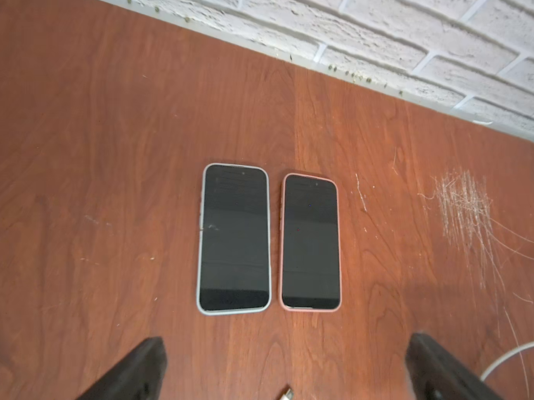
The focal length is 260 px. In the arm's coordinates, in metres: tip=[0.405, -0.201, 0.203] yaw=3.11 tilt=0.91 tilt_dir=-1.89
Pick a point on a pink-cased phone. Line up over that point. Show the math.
Pink-cased phone: at (311, 239)
Where the gripper would land: (225, 323)
Error right in the image ≈ 0.092 m
Error up in the image ≈ 0.084 m
Image right, in the arm's axes = (cos(yaw), sin(yaw)) = (cos(3.11), sin(3.11)) = (-1.000, 0.032)
Image up, in the arm's axes = (-sin(yaw), cos(yaw)) = (-0.032, -1.000)
Move = error right * image right + error up * image up = 0.092 * (-1.000, 0.032) + 0.084 * (-0.032, -1.000) = (-0.095, -0.081) m
Goal = tip + move = (0.405, -0.201) + (-0.095, -0.081) = (0.310, -0.282) m
Length of the move = sqrt((-0.095)^2 + (-0.081)^2) = 0.125 m
Lined up to begin with (within 0.02 m)? 0.125 >= 0.02, so no
